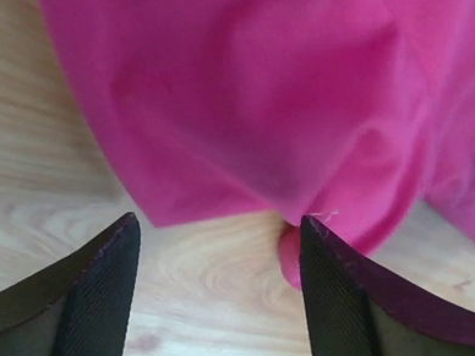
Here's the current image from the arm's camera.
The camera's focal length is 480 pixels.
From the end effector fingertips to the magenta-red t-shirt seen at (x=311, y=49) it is 63 mm.
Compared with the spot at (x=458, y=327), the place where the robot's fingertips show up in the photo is higher.
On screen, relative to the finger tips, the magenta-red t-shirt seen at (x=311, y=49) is higher.
